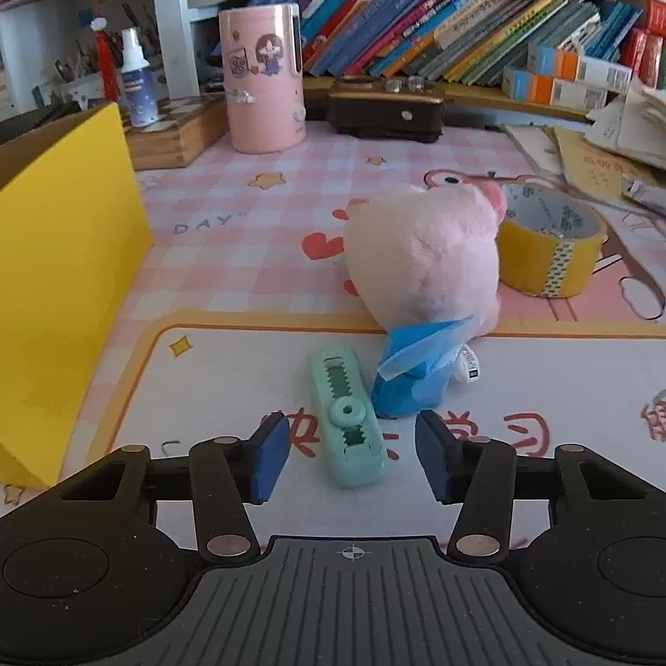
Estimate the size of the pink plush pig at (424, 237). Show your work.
Actual span ≈ 6.3 cm
Edges: (419, 323), (427, 189)
Span in pixels = √((427 - 419)² + (323 - 189)²) = 134 px
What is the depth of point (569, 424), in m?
0.188
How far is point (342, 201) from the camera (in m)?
0.343
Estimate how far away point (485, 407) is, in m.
0.198
